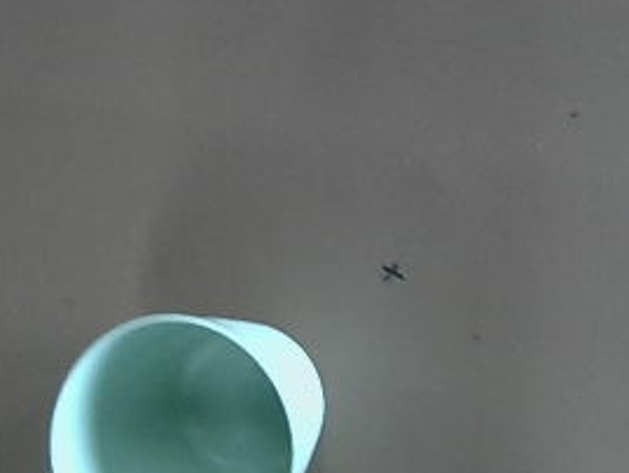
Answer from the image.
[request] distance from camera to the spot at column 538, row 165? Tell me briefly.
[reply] Somewhere near 0.375 meters.
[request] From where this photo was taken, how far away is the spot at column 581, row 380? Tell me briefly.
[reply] Maybe 0.373 meters.
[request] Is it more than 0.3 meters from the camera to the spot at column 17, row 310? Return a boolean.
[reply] True
